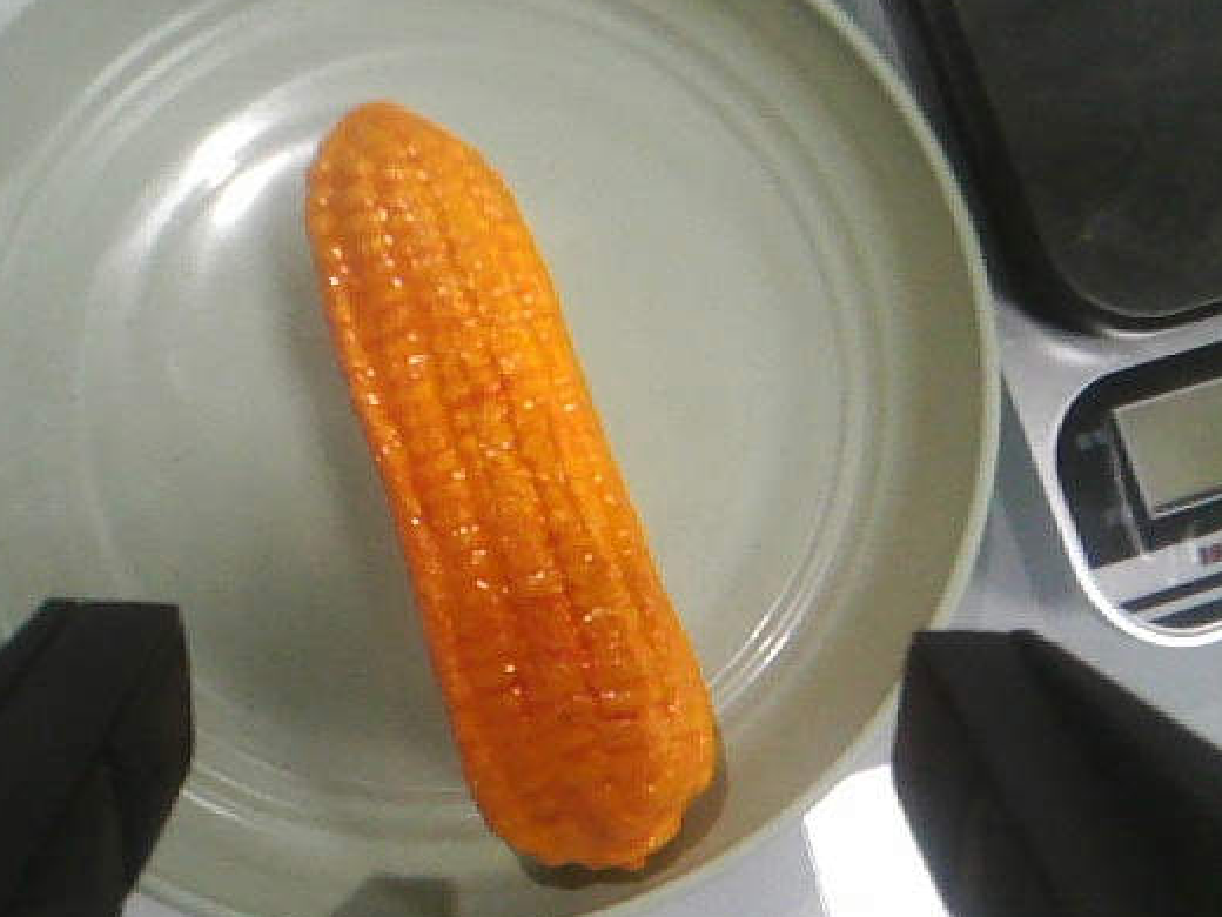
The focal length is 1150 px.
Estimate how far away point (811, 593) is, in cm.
21.7
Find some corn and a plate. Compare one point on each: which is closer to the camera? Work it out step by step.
Corn: at (567, 673), depth ≈ 18.1 cm
Plate: at (97, 396), depth ≈ 21.6 cm
Compare the depths: 18.1 < 21.6
Closer to the camera: corn
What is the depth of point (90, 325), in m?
0.22
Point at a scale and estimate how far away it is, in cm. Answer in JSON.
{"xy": [1105, 67], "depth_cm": 21.3}
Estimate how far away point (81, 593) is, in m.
0.21
